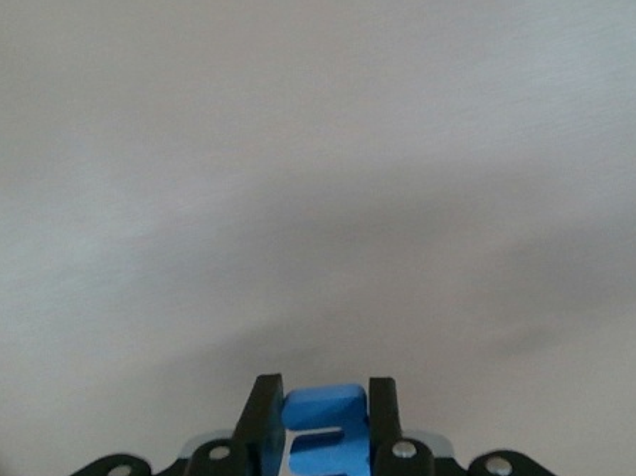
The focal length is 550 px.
Give me the direct distance from the blue letter seen at (x=330, y=466) to the point at (x=273, y=205). 12.7 centimeters
Find the depth of the blue letter seen at (x=330, y=466). 15.4 centimeters
Need depth of the point at (x=353, y=401) from the camera. 15.2 centimeters
If I drew a straight line from the point at (x=353, y=401) to the point at (x=252, y=250), how long would it be? 12.0 centimeters
